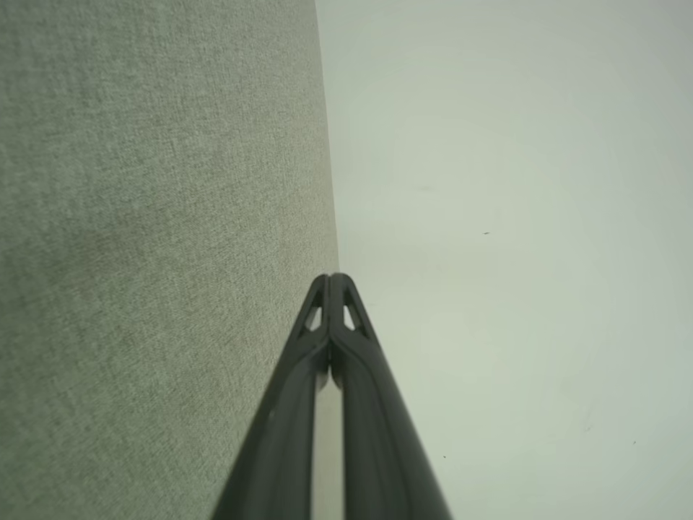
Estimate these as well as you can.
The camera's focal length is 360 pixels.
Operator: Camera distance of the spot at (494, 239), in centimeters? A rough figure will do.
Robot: Somewhere near 39 cm.
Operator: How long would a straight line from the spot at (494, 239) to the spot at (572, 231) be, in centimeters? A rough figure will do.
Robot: Best guess: 8 cm.
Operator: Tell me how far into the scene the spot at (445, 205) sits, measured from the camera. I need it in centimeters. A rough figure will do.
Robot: The depth is 38 cm.
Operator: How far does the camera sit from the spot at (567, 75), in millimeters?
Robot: 347 mm, roughly.
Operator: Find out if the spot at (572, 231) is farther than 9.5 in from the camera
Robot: Yes.
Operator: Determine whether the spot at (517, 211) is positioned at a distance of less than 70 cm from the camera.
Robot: Yes.
